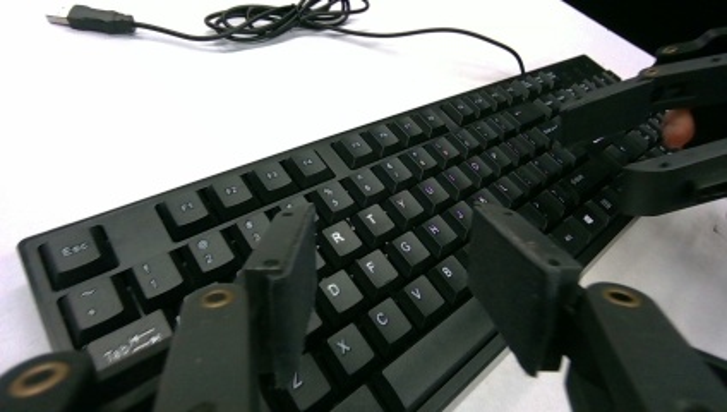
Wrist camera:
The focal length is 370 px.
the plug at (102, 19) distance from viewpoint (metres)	0.225
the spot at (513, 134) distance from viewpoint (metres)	0.239
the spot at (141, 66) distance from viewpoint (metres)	0.221
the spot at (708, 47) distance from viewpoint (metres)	0.180
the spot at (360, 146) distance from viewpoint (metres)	0.190
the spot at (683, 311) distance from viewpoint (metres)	0.207
